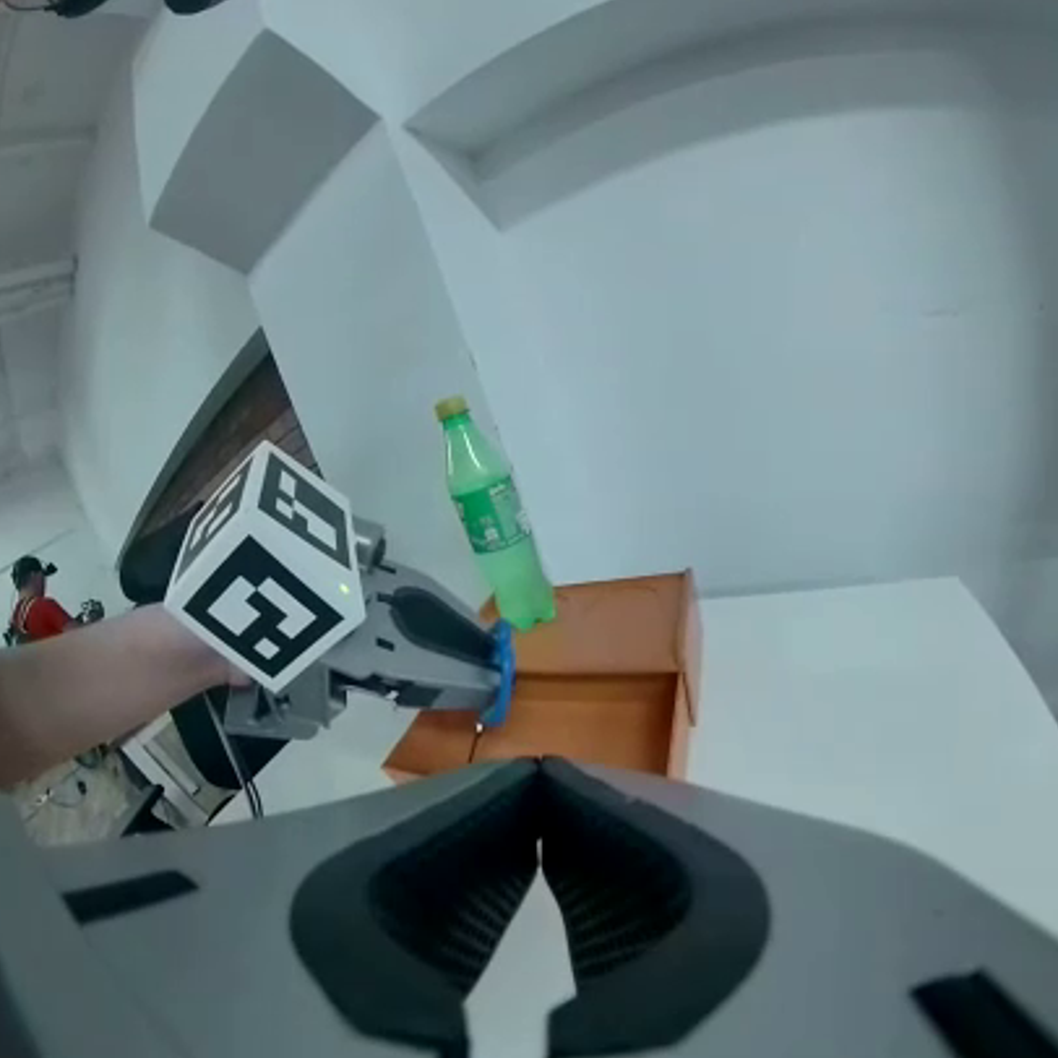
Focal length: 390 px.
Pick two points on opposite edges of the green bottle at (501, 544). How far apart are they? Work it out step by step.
Physical span ≈ 23.4 cm
Endpoints: (451, 400), (531, 626)
Span in pixels = √((531 − 451)² + (626 − 400)²) = 240 px
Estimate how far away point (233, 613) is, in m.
0.13
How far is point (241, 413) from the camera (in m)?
0.98
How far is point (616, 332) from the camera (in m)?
0.52
